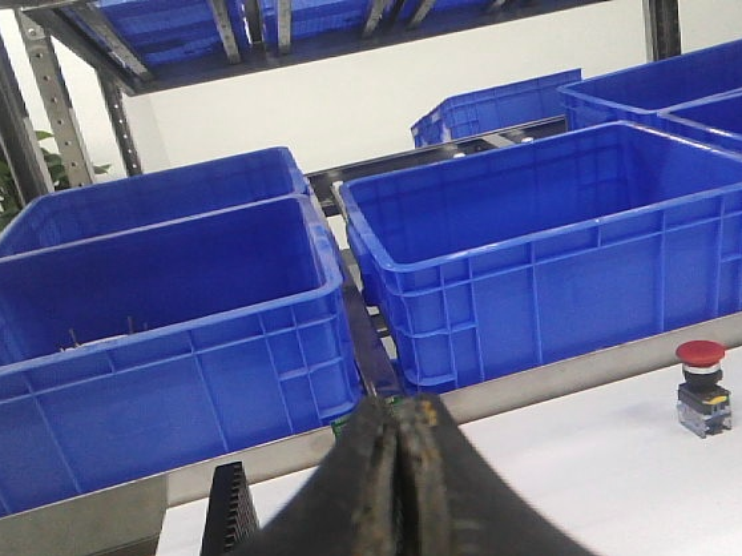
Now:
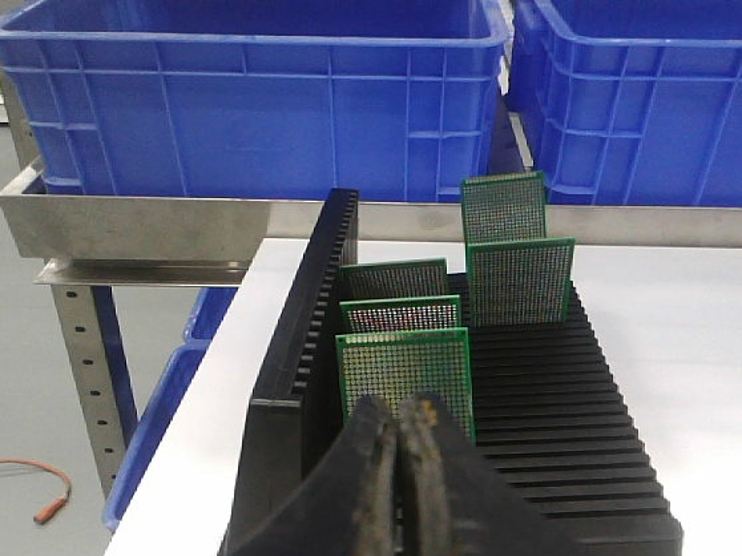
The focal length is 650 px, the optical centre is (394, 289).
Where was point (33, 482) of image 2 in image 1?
out of view
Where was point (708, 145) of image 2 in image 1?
[532, 316]
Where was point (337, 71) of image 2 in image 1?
[199, 346]
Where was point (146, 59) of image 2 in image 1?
[17, 386]
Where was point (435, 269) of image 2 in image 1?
hidden
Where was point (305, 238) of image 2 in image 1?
[205, 498]
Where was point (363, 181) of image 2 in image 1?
[249, 426]
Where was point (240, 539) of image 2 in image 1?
out of view
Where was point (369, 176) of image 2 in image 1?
[253, 422]
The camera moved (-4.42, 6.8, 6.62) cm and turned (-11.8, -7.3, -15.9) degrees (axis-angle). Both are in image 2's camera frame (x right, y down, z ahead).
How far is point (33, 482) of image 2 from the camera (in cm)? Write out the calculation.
In image 1: out of view, so can't triangulate
Depth by eye ≈ 132.6 cm
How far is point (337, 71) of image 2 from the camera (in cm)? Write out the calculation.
In image 1: (199, 346)
Lens distortion: small
With the camera's turn undone = (199, 346) rotated by (11.8, 7.3, 15.9) degrees = (294, 170)
Parallax in y = 170 - 71 = 99 px
Pixels from centre = 170 - 289 = -119 px
Depth = (focal length × move down - pixels from centre × move ahead) / parallax = (650 × 6.8 - (-119) × 6.62) / 99 = (4420 - (-787.78)) / 99 = 5207.78 / 99 = 52.6 cm
